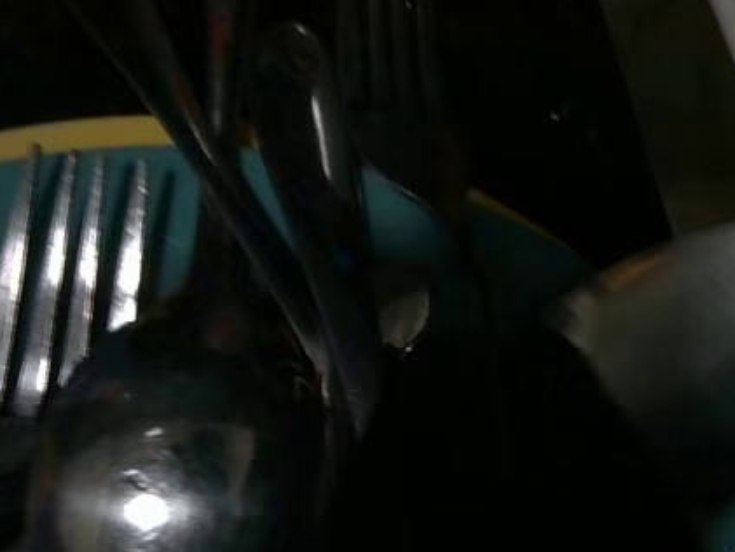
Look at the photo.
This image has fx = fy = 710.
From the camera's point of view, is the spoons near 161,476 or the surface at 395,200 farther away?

the surface at 395,200

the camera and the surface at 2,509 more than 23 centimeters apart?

no

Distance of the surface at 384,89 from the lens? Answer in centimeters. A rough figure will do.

approx. 15 centimeters

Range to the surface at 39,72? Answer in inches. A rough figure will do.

approx. 7 inches

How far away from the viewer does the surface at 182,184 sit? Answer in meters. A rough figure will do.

approx. 0.14 meters

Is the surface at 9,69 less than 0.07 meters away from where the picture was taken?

no

